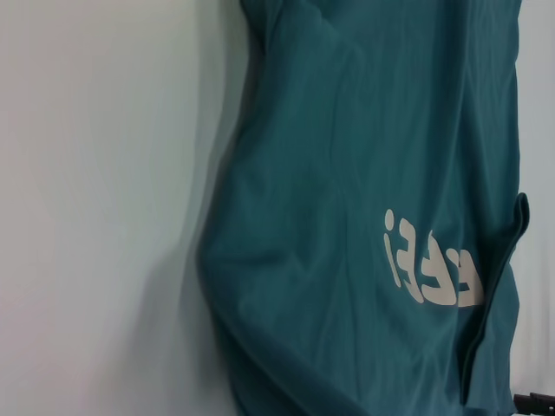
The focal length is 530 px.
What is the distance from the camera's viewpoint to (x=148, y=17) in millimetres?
179

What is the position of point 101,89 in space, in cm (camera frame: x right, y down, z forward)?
(-5.2, -3.7, 16.2)

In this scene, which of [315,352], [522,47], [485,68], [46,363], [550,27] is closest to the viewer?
[46,363]

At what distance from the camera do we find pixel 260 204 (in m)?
0.212

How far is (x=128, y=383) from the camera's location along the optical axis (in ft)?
0.541

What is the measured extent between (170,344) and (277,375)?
47mm

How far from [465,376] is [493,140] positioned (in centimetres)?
24.5

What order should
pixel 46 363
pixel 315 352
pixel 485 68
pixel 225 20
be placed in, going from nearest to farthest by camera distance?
pixel 46 363
pixel 225 20
pixel 315 352
pixel 485 68

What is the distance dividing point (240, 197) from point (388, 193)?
0.497 feet

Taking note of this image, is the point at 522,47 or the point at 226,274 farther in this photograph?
the point at 522,47

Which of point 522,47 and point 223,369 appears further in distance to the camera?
point 522,47

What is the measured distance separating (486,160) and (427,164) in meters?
0.099

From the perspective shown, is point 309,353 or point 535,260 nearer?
point 309,353

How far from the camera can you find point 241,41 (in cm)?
22.0

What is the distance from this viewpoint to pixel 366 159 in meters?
0.303

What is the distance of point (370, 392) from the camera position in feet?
0.960

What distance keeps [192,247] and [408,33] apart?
255mm

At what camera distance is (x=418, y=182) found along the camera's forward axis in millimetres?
370

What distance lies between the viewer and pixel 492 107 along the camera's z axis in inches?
21.45

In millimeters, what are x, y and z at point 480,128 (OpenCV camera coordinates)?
(176, -70, 449)

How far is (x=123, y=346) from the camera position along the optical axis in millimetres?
164

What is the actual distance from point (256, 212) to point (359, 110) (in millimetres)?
120

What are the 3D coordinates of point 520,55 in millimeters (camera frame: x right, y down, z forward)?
(324, -205, 695)
